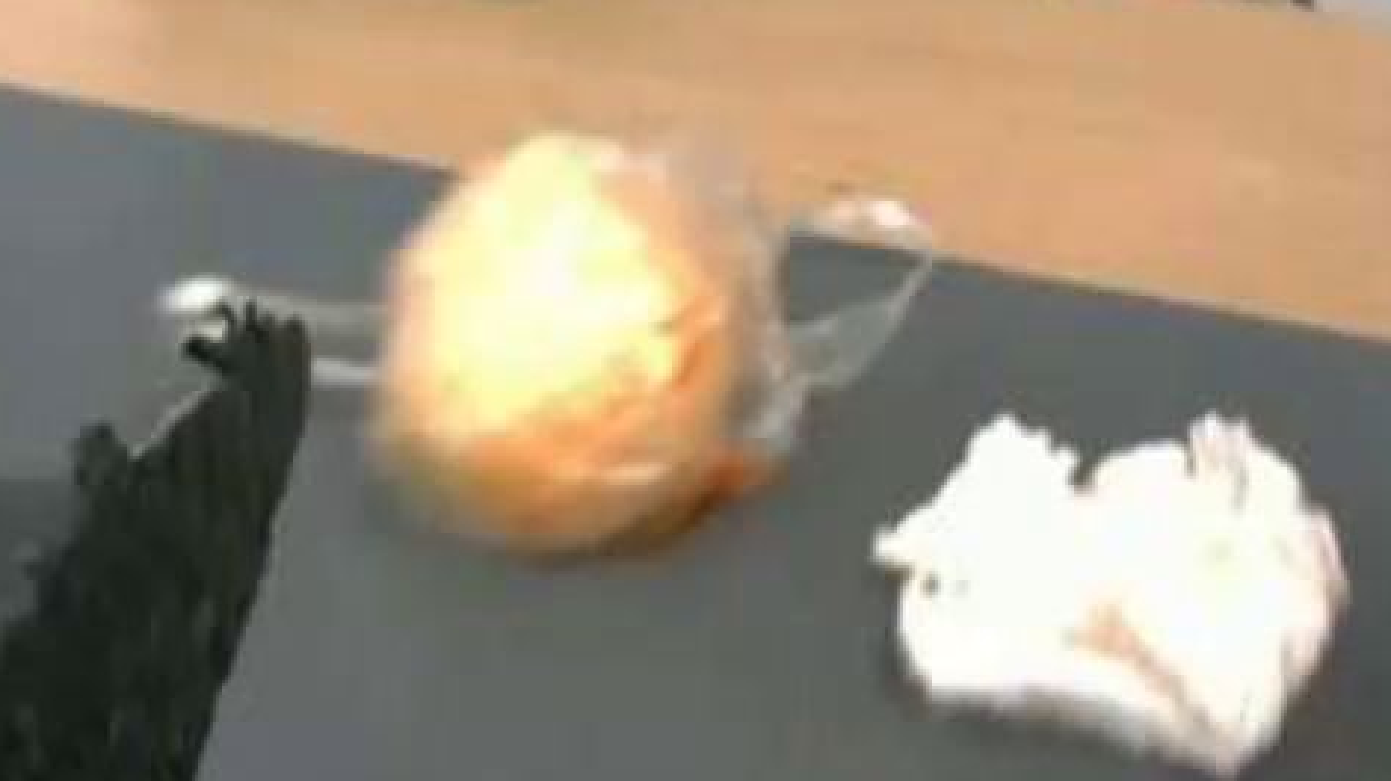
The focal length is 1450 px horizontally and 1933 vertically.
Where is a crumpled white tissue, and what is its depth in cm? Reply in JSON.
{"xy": [1123, 628], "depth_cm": 26.6}
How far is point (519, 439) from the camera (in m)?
0.28
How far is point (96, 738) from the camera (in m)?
0.09
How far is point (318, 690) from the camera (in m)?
0.27
